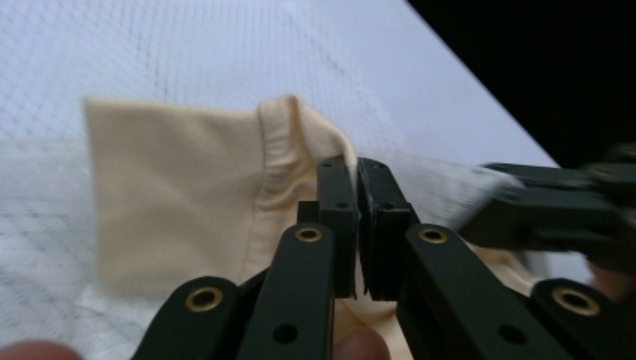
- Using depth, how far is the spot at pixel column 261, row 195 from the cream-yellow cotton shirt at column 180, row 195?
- 0.034 m
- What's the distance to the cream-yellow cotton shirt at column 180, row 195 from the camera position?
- 0.132 m
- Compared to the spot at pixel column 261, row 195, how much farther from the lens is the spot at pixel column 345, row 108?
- 0.101 m
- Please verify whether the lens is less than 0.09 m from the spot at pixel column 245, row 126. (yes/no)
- no
